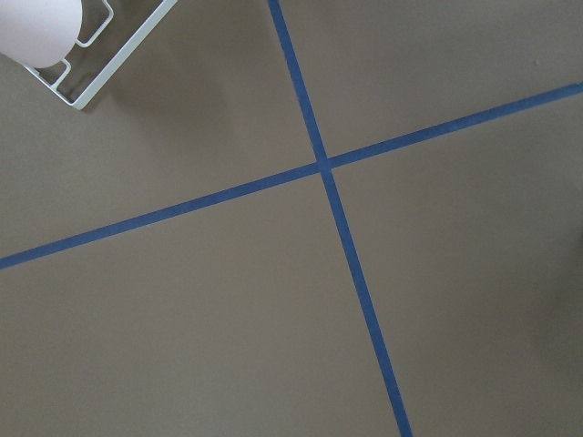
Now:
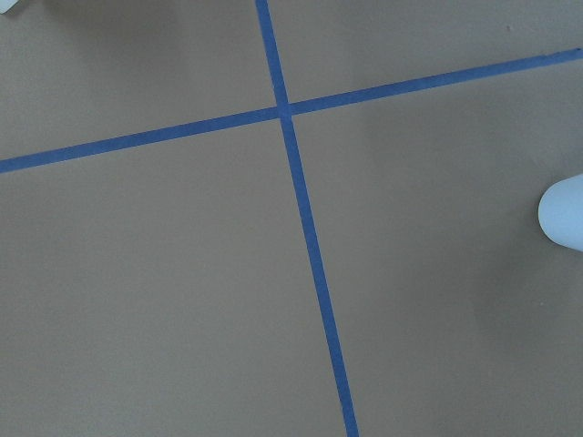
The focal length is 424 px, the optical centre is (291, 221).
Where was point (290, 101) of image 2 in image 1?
[328, 156]
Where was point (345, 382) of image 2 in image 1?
[405, 419]
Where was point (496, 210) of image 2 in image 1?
[543, 240]
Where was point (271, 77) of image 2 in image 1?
[309, 137]
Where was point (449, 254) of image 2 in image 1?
[498, 287]
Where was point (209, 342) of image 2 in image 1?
[271, 384]
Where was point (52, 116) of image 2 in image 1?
[125, 191]
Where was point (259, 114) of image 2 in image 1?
[301, 170]
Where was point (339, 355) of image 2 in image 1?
[396, 393]
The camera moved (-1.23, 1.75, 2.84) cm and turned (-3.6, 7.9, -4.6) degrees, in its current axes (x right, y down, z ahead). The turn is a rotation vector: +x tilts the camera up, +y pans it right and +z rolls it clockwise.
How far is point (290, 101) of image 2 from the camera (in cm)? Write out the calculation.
In image 1: (328, 156)
Lens distortion: small
With the camera's turn undone = (328, 156) rotated by (3.6, -7.9, 4.6) degrees = (276, 130)
Shift in y = 130 - 101 = 29 px
Pixels from centre = 130 - 221 = -91 px
Depth = (focal length * move down - pixels from centre * move ahead) / shift = (424 * 1.75 - (-91) * 2.84) / 29 = (742 - (-258.44)) / 29 = 1000.44 / 29 = 34.5 cm
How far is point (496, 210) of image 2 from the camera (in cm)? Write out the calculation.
In image 1: (543, 240)
Lens distortion: small
With the camera's turn undone = (543, 240) rotated by (3.6, -7.9, 4.6) degrees = (468, 229)
Shift in x = 468 - 496 = -28 px
Pixels from centre = 468 - 291 = 177 px
Depth = (focal length * move right - pixels from centre * move ahead) / shift = (424 * (-1.23) - 177 * 2.84) / (-28) = (-521.52 - 502.68) / (-28) = -1024.2 / (-28) = 36.6 cm
